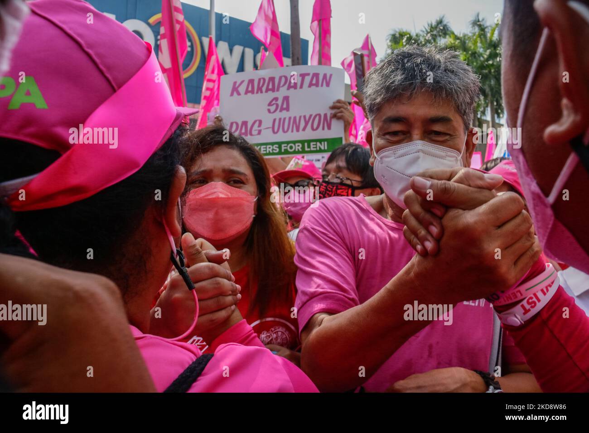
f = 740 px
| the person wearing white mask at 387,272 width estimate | 369 mm. |
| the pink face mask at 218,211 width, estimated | 138 mm. |
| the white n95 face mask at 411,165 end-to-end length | 154 mm. |
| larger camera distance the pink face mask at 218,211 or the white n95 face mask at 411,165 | The pink face mask. |
